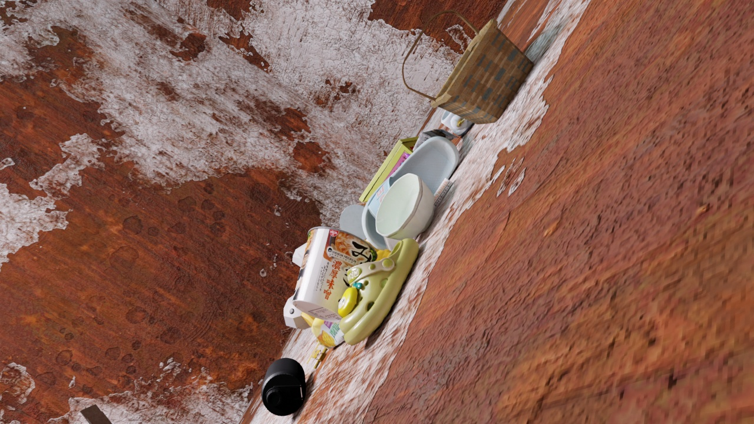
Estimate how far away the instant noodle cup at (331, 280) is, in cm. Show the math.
Edges: (348, 232), (308, 314)
Physical size parallel to the image plane ≈ 14.9 cm
Apparent size = √((348 - 308)² + (314 - 232)²) = 91 px
Focal length ≈ 540 px
Distance = focal length · physical size / apparent size = 540 · 14.9 / 91 = 88.4 cm
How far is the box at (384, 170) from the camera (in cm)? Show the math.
Edges: (412, 137), (362, 203)
Physical size parallel to the image plane ≈ 23.2 cm
Apparent size = √((412 - 362)² + (203 - 137)²) = 83 px
Distance = focal length · physical size / apparent size = 540 · 23.2 / 83 = 150.9 cm
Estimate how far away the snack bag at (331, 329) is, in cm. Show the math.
Edges: (306, 322), (390, 251)
Physical size parallel to the image plane ≈ 20.9 cm
Apparent size = √((390 - 306)² + (322 - 251)²) = 110 px
Distance = focal length · physical size / apparent size = 540 · 20.9 / 110 = 102.6 cm
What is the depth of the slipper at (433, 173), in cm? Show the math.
Edges: (449, 140), (368, 240)
Physical size parallel to the image plane ≈ 23.9 cm
Apparent size = √((449 - 368)² + (240 - 140)²) = 129 px
Distance = focal length · physical size / apparent size = 540 · 23.9 / 129 = 100.0 cm
